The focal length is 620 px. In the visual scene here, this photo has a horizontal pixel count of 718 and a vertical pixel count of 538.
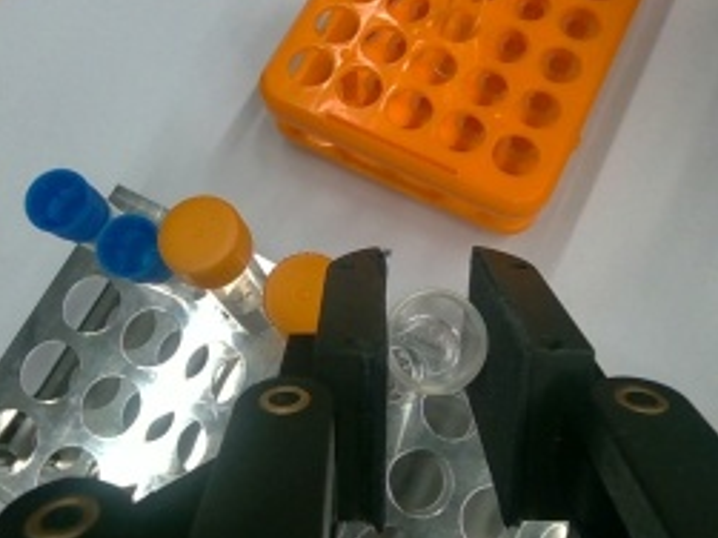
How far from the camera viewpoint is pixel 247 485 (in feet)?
0.193

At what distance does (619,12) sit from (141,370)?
0.754ft

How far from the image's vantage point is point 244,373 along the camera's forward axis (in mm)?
192

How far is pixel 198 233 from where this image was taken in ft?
0.482

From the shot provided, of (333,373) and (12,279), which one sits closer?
(333,373)

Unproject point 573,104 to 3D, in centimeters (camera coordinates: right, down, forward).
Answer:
(8.4, -6.4, 24.0)

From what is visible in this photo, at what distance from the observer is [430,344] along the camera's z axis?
0.095 metres

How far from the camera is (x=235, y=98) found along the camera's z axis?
30.4 cm

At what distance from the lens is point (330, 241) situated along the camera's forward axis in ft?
0.920

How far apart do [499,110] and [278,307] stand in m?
0.151

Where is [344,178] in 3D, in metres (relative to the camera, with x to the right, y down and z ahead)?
(-0.007, -0.042, 0.289)

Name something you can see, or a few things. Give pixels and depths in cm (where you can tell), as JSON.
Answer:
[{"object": "clear tube", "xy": [436, 344]}, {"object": "steel rack", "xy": [115, 379], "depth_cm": 19.4}]

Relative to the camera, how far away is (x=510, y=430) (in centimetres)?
8.2

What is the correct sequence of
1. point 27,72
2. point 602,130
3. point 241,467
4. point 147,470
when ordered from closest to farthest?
point 241,467
point 147,470
point 602,130
point 27,72

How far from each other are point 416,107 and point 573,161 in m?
0.086

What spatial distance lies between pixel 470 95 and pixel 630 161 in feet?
0.296

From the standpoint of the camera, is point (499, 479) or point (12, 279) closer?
point (499, 479)

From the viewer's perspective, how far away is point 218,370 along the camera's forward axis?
0.631ft
